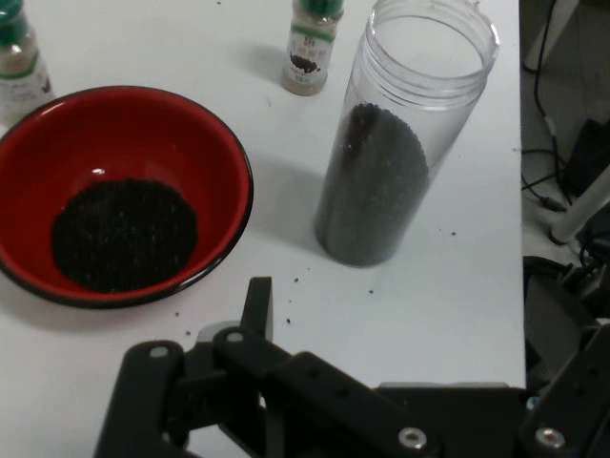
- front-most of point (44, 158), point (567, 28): point (44, 158)
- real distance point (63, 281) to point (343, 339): 17.5 centimetres
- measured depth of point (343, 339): 37.0 centimetres
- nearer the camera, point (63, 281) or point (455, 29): point (455, 29)
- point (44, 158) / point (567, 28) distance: 136.0 centimetres
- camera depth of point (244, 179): 35.3 centimetres
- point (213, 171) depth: 38.4 centimetres
